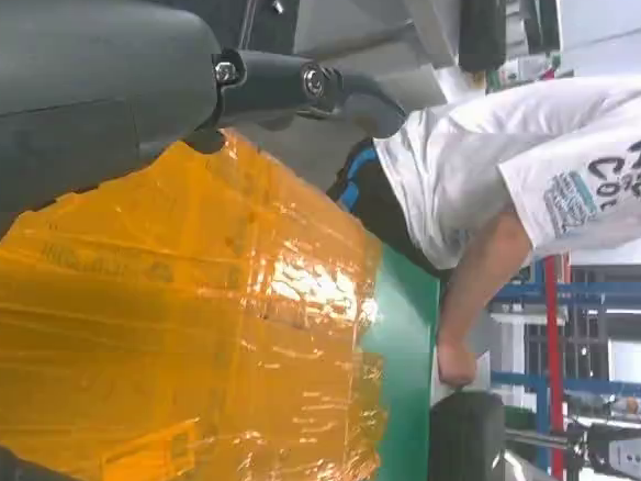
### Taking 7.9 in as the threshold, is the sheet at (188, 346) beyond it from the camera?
yes

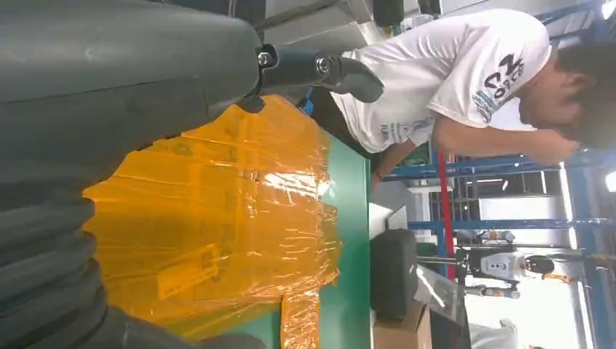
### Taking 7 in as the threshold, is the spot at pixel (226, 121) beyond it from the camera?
yes

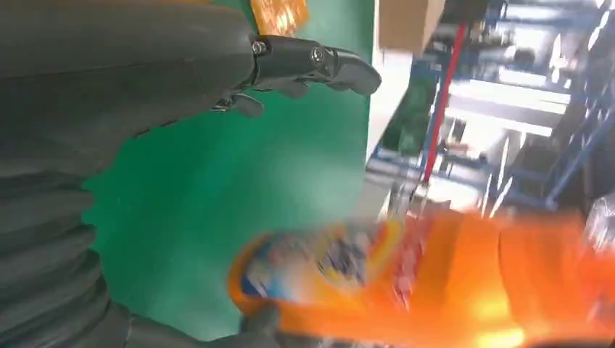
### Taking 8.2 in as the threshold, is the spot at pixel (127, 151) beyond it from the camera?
yes

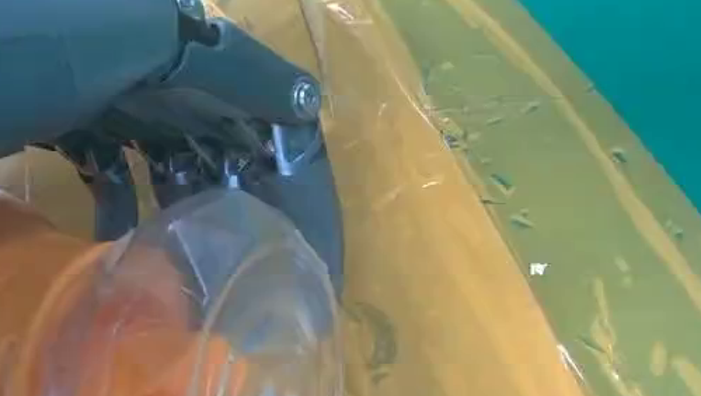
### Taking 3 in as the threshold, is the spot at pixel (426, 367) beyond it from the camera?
yes

